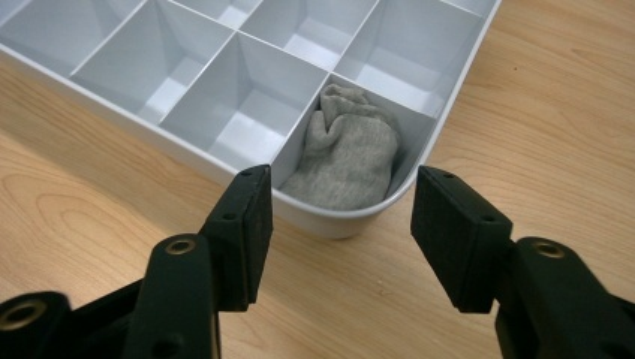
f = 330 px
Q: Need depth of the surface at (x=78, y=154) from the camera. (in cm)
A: 21.9cm.
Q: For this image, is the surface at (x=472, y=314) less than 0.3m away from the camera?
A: Yes.
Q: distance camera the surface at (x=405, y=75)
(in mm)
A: 241mm.
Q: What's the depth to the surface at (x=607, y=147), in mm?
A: 223mm.
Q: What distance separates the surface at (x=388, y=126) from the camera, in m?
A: 0.180m.
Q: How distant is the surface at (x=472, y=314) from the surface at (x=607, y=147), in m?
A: 0.155m.
